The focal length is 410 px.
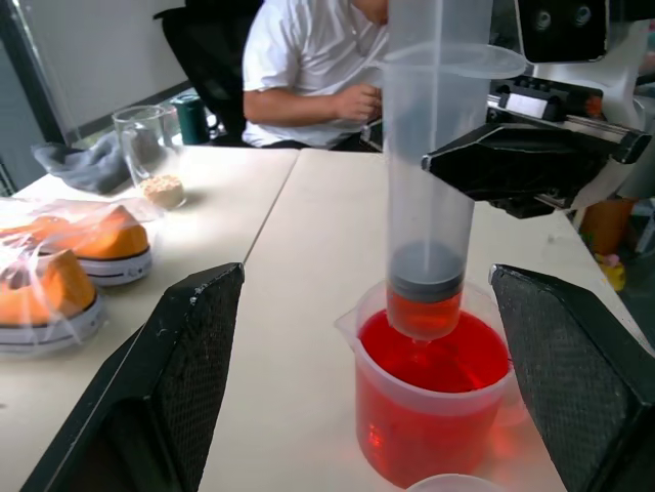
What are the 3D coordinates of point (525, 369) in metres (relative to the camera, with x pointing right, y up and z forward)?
(0.042, -0.026, 0.086)

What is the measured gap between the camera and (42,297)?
0.306m

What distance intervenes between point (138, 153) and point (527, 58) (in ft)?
1.451

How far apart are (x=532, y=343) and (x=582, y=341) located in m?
0.017

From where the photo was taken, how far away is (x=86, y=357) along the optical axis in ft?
1.060

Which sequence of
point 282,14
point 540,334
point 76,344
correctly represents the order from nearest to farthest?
point 540,334
point 76,344
point 282,14

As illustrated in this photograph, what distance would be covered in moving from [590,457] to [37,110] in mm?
1091

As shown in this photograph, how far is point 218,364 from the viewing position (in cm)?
8.2

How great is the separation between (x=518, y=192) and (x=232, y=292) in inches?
4.67

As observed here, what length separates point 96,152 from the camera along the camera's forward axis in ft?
1.892

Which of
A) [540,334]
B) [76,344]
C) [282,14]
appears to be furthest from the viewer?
[282,14]

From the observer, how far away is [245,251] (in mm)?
448

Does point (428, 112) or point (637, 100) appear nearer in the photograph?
point (428, 112)

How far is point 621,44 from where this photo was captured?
0.539ft

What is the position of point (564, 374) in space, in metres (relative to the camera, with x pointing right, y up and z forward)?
(0.042, -0.023, 0.071)

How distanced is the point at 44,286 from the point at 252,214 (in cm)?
25.1

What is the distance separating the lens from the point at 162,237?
0.467 meters

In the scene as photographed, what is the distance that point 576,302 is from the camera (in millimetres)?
72

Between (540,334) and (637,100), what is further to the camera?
(637,100)

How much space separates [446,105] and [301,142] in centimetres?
94.6

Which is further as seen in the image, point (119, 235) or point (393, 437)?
point (119, 235)

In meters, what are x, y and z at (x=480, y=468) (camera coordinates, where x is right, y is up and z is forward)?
(0.097, -0.142, 0.256)

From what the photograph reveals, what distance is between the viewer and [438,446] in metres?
0.215
